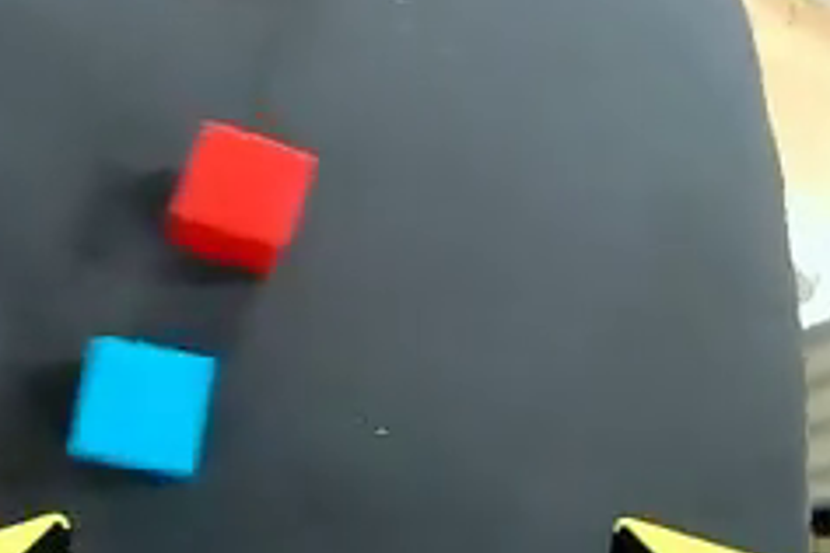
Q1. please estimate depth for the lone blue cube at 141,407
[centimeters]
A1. ~17.3 cm

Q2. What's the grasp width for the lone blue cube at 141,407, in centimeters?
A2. ~3.3 cm

